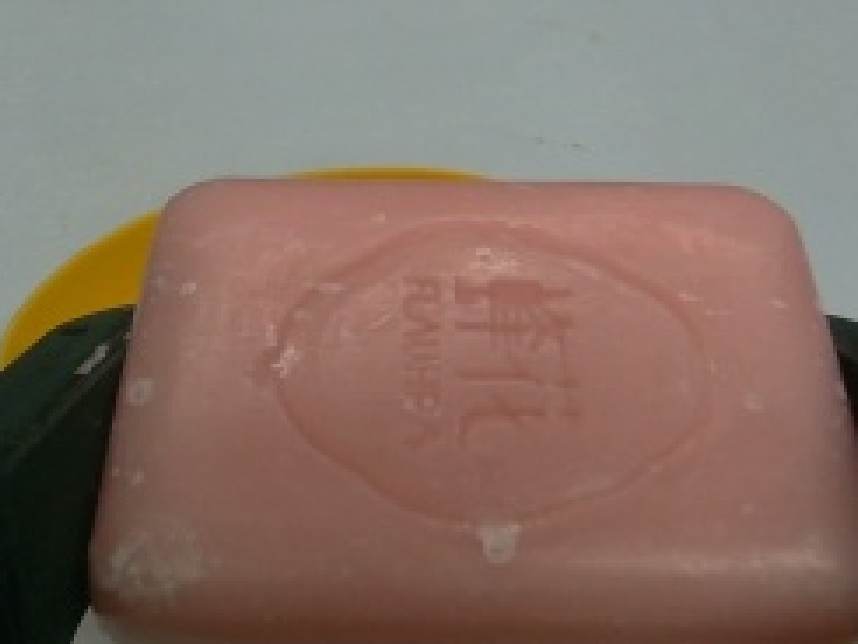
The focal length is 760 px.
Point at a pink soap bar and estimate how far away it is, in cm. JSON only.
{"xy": [485, 442], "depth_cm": 6.6}
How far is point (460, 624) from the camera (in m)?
0.061
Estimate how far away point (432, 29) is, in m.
0.305
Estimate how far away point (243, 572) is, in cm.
6.1
